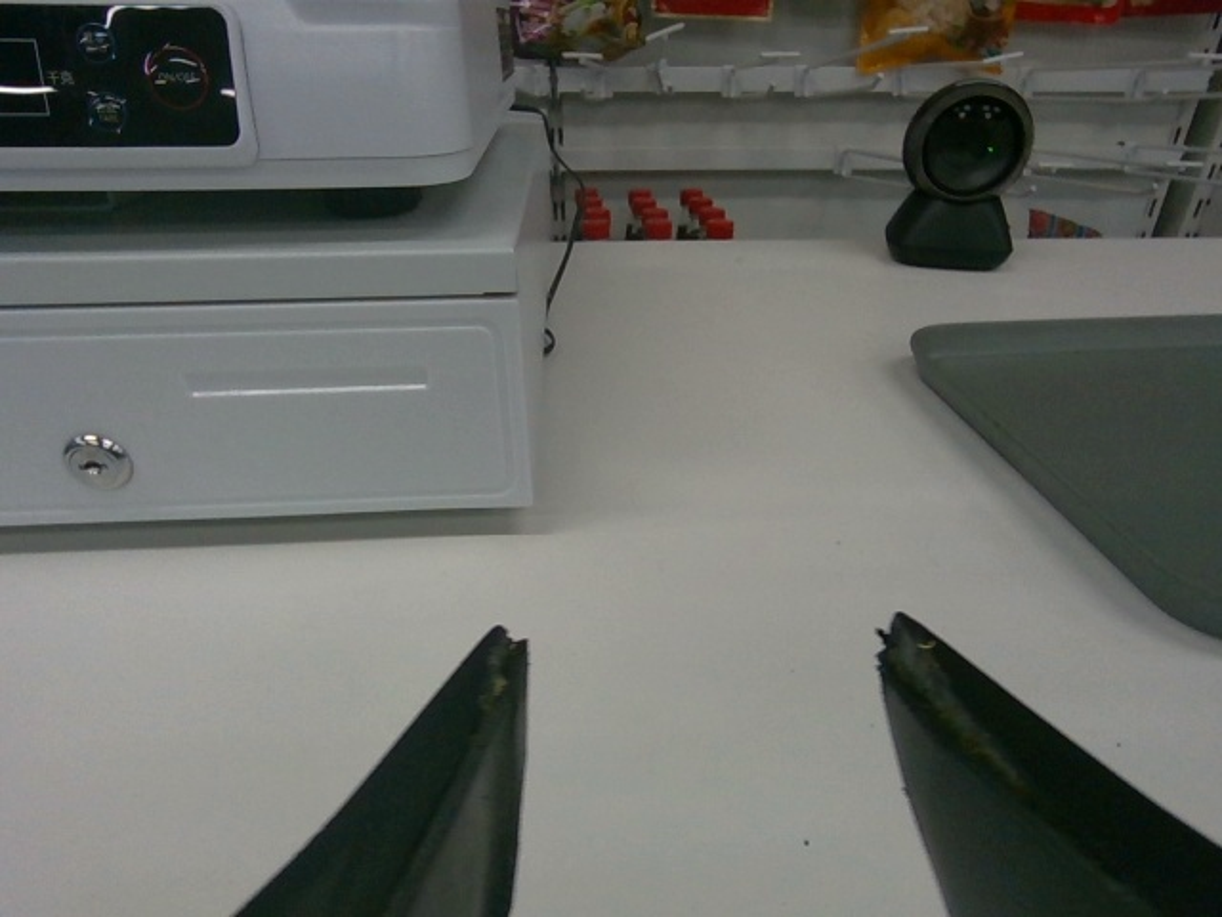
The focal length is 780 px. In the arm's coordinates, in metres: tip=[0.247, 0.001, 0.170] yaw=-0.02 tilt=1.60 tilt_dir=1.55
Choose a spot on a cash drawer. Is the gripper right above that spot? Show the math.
Cash drawer: at (270, 392)
Going straight down, the gripper lands: below the image
Offset right in the image ≈ -0.126 m
Offset up in the image ≈ 0.164 m
Image right, in the arm's axes = (cos(yaw), sin(yaw)) = (cos(-0.02), sin(-0.02)) = (1.000, -0.020)
Image up, in the arm's axes = (-sin(yaw), cos(yaw)) = (0.020, 1.000)
Move = offset right * image right + offset up * image up = -0.126 * (1.000, -0.020) + 0.164 * (0.020, 1.000) = (-0.123, 0.167) m
Target = tip + move = (0.247, 0.001) + (-0.123, 0.167) = (0.124, 0.168) m
Length of the move = sqrt((-0.123)^2 + 0.167^2) = 0.207 m
Lined up (within 0.02 m)? 0.207 >= 0.02, so no
